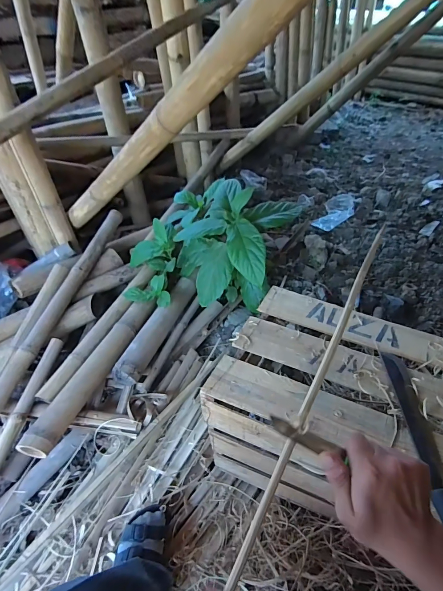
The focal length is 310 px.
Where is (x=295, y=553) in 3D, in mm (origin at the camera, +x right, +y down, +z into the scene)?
(153, 543, 550)

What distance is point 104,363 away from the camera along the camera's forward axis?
94.6cm

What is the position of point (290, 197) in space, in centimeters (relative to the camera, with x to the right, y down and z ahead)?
(40.9, -53.0, 190.7)

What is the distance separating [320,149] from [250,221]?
166.8 cm

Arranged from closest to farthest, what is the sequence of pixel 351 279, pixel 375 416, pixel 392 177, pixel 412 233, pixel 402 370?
pixel 375 416, pixel 402 370, pixel 351 279, pixel 412 233, pixel 392 177

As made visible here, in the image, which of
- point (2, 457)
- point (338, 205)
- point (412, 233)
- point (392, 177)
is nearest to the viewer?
point (2, 457)

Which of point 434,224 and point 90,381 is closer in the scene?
point 90,381

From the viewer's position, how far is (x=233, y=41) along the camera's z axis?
2.064 ft

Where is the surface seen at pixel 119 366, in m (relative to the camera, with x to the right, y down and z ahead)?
(-0.283, 0.213, 0.912)

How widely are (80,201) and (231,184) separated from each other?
49.4 cm

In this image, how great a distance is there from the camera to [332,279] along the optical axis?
139.6 cm

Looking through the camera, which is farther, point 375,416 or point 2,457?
point 2,457

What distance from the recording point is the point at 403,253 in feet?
4.856

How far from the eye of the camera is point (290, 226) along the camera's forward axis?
1.730 m

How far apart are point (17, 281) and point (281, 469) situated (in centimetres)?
115.9

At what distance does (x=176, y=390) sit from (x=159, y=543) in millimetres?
432

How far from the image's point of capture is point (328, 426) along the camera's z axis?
0.475 meters

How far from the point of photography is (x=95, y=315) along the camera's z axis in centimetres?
110.3

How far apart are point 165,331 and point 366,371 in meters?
0.697

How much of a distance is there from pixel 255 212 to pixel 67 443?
0.895m

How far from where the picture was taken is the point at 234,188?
3.807 feet

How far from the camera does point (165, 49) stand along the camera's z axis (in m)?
1.634
